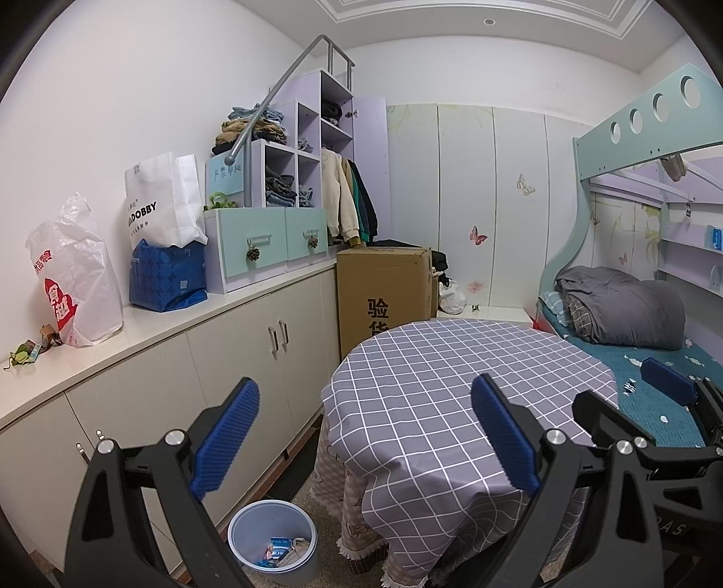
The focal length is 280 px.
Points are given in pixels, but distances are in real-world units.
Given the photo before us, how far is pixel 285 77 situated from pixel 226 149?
0.48 meters

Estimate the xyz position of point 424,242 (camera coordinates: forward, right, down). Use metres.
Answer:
(1.922, 0.434, -0.429)

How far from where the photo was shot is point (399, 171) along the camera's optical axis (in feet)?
6.01

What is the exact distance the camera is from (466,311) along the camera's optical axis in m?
1.77

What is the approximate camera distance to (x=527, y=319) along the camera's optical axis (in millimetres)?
1562

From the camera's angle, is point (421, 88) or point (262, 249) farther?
point (421, 88)

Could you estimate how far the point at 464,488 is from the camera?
255 mm

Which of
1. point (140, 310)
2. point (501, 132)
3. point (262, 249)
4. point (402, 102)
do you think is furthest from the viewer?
point (402, 102)

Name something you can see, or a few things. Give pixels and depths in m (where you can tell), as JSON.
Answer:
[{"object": "checked table", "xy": [451, 385], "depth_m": 0.464}, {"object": "cabinet", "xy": [253, 362], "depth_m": 0.898}, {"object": "pale grey bin", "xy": [274, 545]}]

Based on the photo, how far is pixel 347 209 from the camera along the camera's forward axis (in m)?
1.51

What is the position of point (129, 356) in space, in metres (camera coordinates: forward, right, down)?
(0.458, -0.535, 0.123)

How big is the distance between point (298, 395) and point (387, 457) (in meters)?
0.95

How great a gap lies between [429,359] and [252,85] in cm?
174.2

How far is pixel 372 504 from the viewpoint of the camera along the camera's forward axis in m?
0.31

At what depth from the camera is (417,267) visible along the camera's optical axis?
4.210 feet

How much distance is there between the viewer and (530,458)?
2.44 inches

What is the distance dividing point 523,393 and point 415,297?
93.4cm
